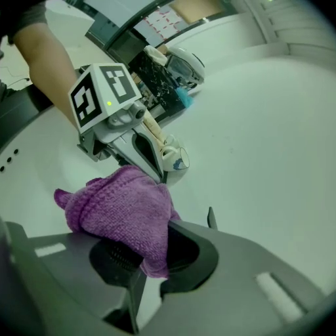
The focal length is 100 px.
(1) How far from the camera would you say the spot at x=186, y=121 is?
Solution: I'd estimate 0.619 meters.
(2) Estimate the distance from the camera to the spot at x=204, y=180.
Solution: The spot at x=204, y=180 sits about 0.308 meters away.
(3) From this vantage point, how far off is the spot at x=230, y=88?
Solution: 0.569 meters, roughly.
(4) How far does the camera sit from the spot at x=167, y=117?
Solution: Around 0.801 meters.
